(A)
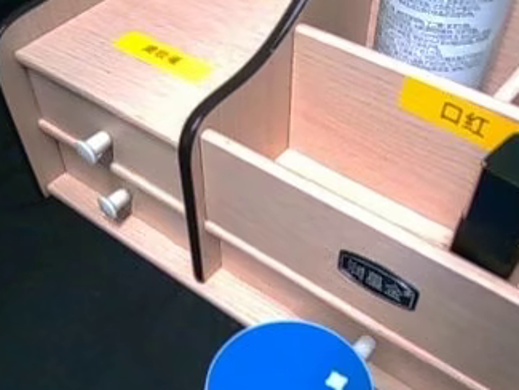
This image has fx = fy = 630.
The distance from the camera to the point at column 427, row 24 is 22.4 cm.
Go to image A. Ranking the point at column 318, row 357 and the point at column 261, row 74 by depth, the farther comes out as the point at column 261, row 74.
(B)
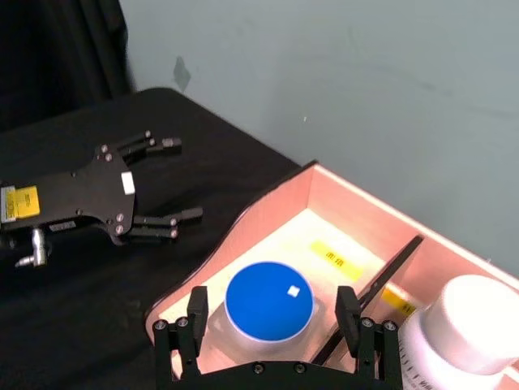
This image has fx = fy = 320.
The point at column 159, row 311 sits 23.9 cm from the camera.
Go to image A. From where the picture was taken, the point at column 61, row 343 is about 26.8 cm away.
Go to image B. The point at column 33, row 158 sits 52.5 cm from the camera.
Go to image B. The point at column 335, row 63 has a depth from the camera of 39.5 cm.
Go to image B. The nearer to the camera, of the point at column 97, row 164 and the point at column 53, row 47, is the point at column 97, row 164.
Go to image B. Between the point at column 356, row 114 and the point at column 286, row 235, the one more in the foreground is the point at column 286, row 235.
